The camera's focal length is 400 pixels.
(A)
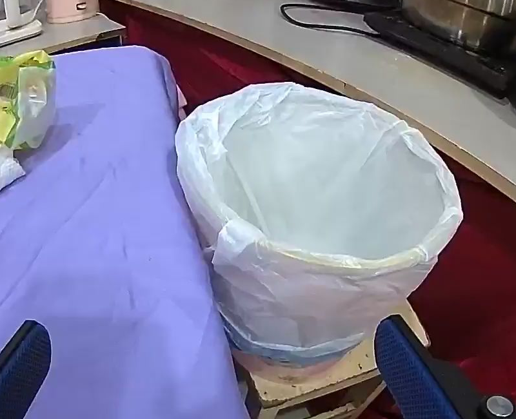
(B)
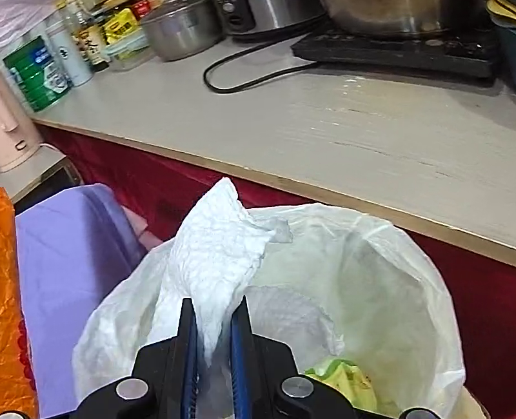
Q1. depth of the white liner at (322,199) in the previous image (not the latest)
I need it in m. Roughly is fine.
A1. 0.52

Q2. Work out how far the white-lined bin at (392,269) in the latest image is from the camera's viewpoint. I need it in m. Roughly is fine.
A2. 0.29

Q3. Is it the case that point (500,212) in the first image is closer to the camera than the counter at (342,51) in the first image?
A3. yes

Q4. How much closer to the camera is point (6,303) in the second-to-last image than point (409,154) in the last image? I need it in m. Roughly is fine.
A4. 0.09

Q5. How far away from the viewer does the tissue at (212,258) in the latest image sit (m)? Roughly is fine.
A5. 0.13

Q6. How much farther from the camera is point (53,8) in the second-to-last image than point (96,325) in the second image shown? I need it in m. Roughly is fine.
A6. 0.57

